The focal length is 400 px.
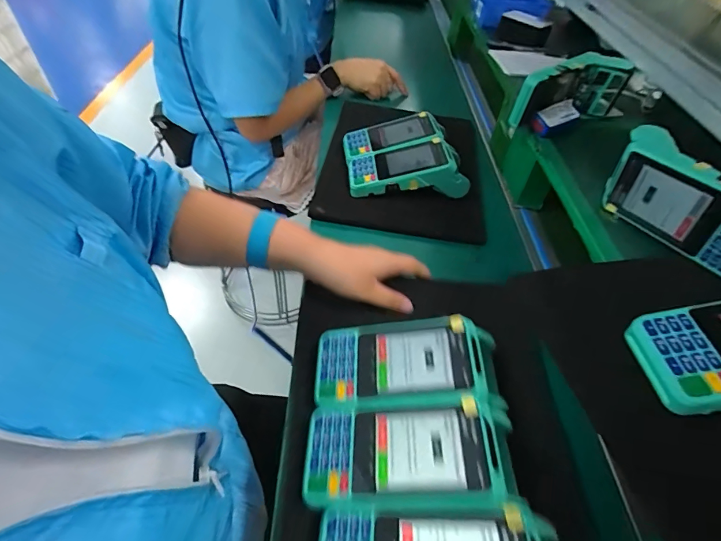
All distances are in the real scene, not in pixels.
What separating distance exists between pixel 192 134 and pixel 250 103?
22.1 cm

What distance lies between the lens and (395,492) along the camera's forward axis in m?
0.291

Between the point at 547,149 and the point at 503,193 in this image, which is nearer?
the point at 547,149

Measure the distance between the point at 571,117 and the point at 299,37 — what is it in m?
0.525

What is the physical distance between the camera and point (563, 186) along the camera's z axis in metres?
0.469

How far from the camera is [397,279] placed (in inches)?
16.87

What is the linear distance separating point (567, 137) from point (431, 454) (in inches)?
17.87

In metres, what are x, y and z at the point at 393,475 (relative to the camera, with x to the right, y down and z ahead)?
(0.024, 0.152, 0.298)

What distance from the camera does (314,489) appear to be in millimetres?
305

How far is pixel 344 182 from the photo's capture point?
615mm

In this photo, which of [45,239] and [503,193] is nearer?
[45,239]

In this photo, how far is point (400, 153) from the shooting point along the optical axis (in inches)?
23.72

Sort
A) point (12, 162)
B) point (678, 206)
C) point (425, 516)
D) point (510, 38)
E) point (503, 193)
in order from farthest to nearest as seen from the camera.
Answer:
point (510, 38), point (503, 193), point (678, 206), point (425, 516), point (12, 162)

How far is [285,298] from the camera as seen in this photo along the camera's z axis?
1277mm

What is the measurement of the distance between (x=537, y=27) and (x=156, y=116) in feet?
2.534

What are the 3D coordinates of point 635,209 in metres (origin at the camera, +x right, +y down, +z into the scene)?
(0.283, -0.063, 0.414)

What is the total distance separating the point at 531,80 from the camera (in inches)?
19.73

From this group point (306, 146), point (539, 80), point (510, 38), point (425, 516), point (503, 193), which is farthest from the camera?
point (306, 146)

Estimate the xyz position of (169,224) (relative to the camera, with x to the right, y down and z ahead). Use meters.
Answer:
(-0.178, -0.043, 0.376)

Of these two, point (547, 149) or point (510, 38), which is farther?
point (510, 38)

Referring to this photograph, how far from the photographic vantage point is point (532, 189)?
22.31 inches

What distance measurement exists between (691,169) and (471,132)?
0.374 m

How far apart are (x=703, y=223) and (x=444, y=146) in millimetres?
314
